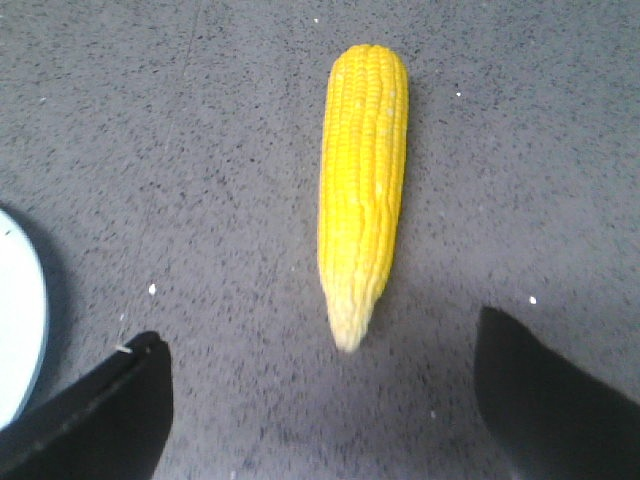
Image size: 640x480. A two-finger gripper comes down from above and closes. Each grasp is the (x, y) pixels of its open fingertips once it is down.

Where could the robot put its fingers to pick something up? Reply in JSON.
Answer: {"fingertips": [[302, 192], [417, 200]]}

